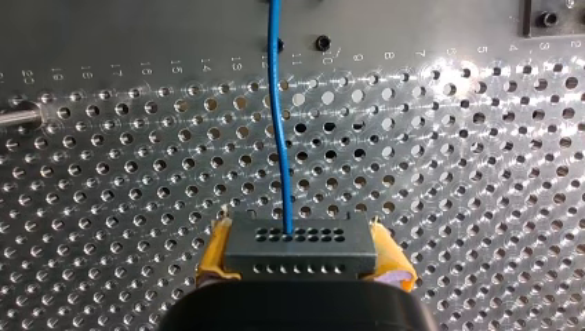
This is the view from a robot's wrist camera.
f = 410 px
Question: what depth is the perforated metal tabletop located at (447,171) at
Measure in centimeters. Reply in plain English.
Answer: 29.2 cm, roughly.

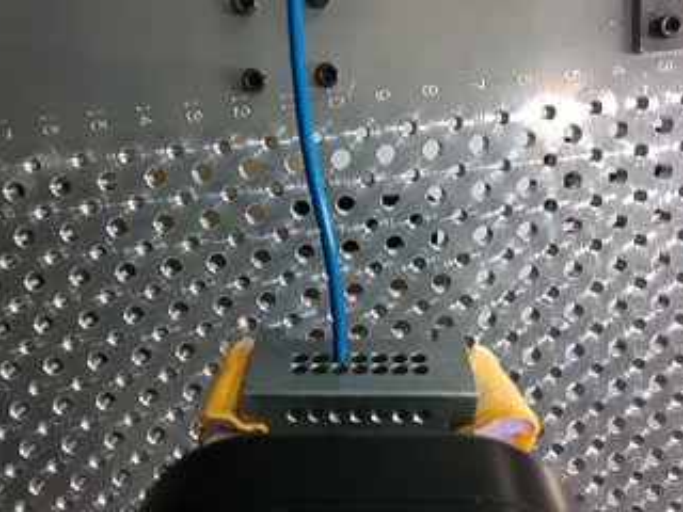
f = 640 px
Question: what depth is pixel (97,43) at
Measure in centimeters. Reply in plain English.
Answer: 26.6 cm, roughly.

